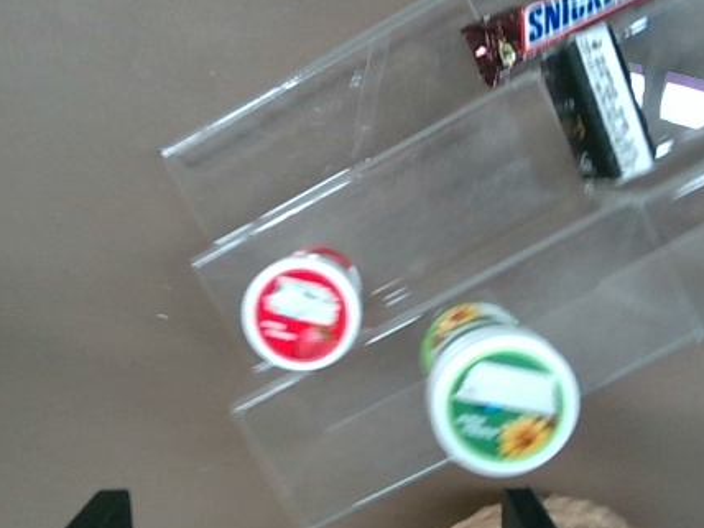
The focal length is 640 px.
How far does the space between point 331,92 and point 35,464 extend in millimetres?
368

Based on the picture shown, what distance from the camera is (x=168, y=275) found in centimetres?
47.5

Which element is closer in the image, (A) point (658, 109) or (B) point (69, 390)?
(A) point (658, 109)

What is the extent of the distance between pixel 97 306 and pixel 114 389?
0.213ft

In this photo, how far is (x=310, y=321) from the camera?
29.9 cm

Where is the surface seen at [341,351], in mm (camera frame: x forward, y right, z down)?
(299, -5, 41)

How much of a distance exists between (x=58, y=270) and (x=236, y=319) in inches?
5.48

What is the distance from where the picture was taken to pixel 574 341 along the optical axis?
1.050ft

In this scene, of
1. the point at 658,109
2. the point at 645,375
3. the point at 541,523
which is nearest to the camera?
the point at 541,523

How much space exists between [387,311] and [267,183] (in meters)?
0.128

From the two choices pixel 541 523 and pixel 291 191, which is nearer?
pixel 541 523

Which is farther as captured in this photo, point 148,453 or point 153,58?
point 148,453

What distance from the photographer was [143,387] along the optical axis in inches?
19.10

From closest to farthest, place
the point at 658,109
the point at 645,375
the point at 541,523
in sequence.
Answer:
1. the point at 541,523
2. the point at 658,109
3. the point at 645,375

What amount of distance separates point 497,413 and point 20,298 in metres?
0.395

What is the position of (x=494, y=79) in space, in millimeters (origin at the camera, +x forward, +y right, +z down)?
(415, 93, -120)

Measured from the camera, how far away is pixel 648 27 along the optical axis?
1.412ft

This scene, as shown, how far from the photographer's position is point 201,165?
46.5 cm

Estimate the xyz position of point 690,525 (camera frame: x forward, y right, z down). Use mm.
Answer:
(477, 261, 202)

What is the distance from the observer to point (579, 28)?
1.303ft

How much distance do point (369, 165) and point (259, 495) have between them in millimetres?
268

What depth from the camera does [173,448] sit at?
48.9cm

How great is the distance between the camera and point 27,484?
49.8 centimetres
